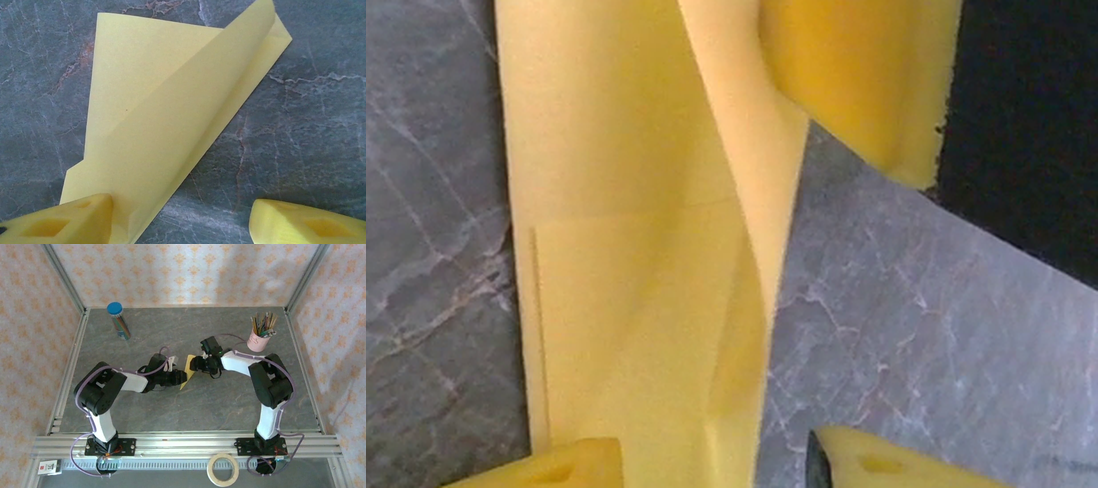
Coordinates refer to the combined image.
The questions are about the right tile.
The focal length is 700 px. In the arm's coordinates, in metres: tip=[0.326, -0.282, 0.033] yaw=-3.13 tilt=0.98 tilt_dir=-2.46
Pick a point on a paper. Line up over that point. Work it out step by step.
Paper: pixel (629, 134)
Where the gripper would land: (619, 442)
Offset right in the picture ≈ 0.000 m
Offset up in the picture ≈ 0.047 m
Picture right, in the arm's axes = (cos(yaw), sin(yaw)) = (cos(-3.13), sin(-3.13)) = (-1.000, -0.012)
Picture up, in the arm's axes = (-sin(yaw), cos(yaw)) = (0.012, -1.000)
Move = offset right · picture right + offset up · picture up = 0.000 · (-1.000, -0.012) + 0.047 · (0.012, -1.000) = (0.001, -0.047) m
New position = tip + move = (0.326, -0.282) + (0.001, -0.047) = (0.327, -0.329) m
Length of the move = √(0.001² + (-0.047)²) = 0.047 m
Lined up to begin with (within 0.02 m)? 0.047 ≥ 0.02, so no
